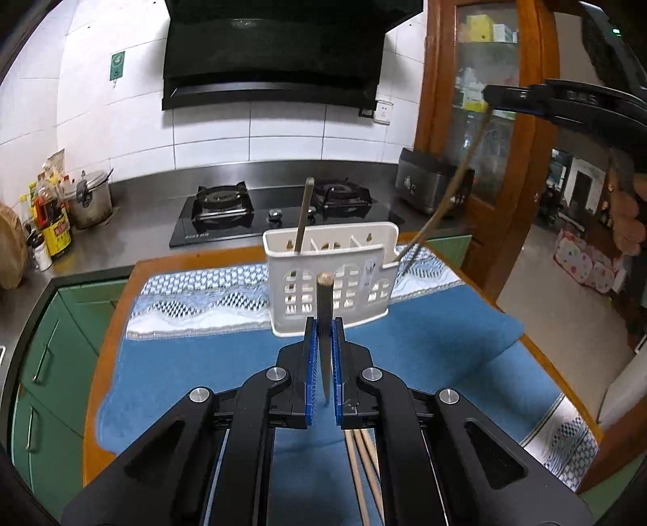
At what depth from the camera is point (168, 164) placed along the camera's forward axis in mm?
837

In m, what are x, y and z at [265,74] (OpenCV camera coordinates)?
(-0.233, -0.721, 0.744)

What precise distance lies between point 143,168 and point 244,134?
0.465 metres

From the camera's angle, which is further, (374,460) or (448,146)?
(448,146)

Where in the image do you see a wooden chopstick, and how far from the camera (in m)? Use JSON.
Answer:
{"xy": [324, 324], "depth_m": 0.117}

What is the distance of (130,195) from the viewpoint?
31.57 inches

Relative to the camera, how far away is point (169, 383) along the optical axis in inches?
9.95

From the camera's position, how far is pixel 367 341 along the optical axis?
0.357 m

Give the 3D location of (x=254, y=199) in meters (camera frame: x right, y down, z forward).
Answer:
(-0.272, -0.234, 0.896)

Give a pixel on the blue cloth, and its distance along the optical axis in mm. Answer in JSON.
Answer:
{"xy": [194, 364], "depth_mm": 287}

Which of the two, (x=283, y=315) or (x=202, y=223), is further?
(x=202, y=223)

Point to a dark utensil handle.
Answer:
(304, 216)

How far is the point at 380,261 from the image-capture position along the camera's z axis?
0.327 meters

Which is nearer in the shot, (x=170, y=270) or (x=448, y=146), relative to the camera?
(x=170, y=270)

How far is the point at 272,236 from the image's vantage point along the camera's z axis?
0.321 meters

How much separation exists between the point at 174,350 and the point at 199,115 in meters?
0.910

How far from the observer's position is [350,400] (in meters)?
0.071

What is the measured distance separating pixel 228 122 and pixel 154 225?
1.660ft

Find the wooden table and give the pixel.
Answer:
[109, 324]

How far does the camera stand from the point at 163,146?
785 mm

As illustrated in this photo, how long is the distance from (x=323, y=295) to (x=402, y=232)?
0.695 meters
